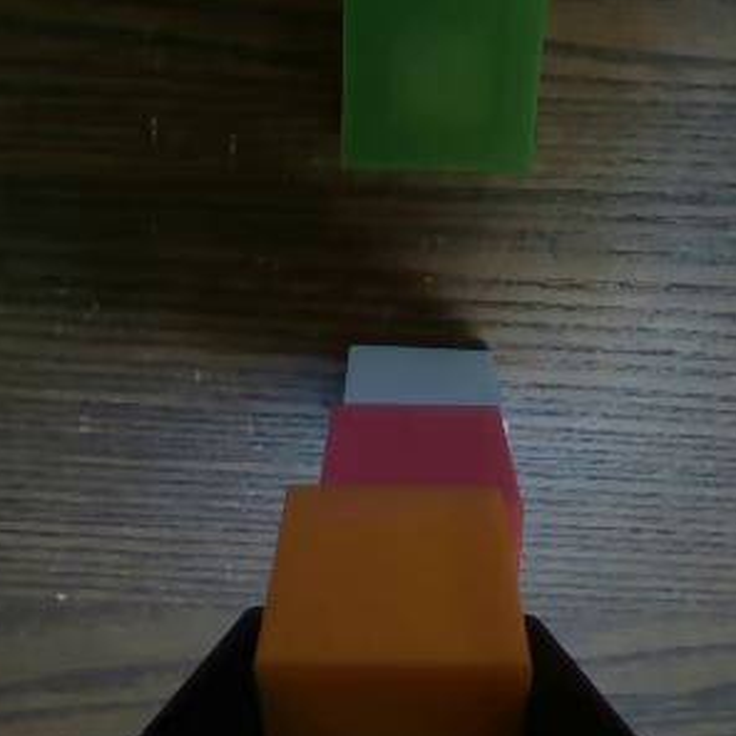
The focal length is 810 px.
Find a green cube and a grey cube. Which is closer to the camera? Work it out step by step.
Green cube: pixel (446, 65), depth: about 10.5 cm
Grey cube: pixel (421, 376), depth: about 14.0 cm
Depths: 10.5 < 14.0
Closer: green cube
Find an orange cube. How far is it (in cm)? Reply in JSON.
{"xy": [394, 588], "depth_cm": 8.1}
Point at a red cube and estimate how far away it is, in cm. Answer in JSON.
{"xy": [428, 461], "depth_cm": 11.2}
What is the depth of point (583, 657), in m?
0.178
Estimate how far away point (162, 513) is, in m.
0.164
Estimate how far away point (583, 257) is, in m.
0.143
